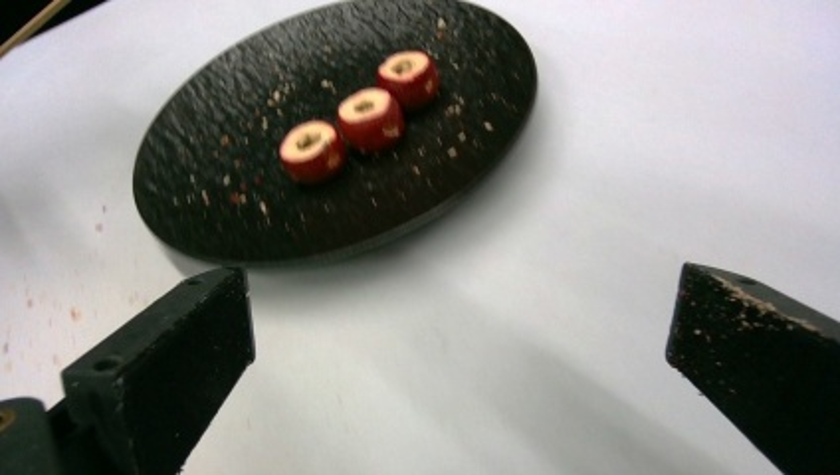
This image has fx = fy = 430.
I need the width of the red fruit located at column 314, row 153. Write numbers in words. three centimetres
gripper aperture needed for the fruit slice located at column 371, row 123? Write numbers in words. three centimetres
